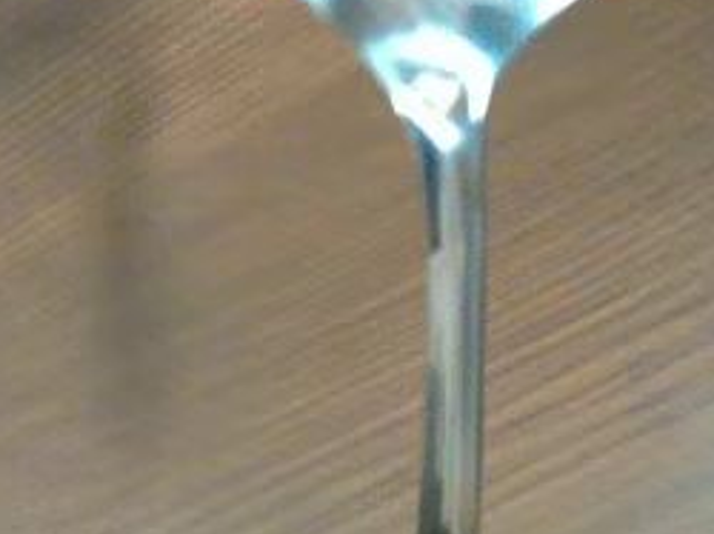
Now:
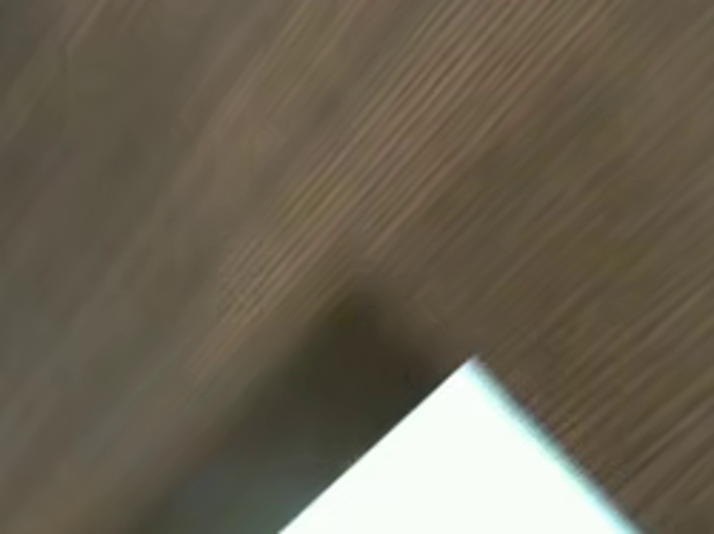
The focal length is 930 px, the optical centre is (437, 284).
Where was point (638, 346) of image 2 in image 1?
out of view
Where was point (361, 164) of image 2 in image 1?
out of view
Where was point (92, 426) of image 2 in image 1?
out of view
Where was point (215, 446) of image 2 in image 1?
out of view
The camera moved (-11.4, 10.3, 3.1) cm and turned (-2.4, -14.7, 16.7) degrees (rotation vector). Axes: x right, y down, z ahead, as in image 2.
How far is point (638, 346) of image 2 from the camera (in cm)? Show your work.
In image 1: out of view, so can't triangulate
Depth ≈ 23.7 cm
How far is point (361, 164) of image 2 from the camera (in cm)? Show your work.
In image 1: out of view, so can't triangulate
Depth ≈ 25.2 cm
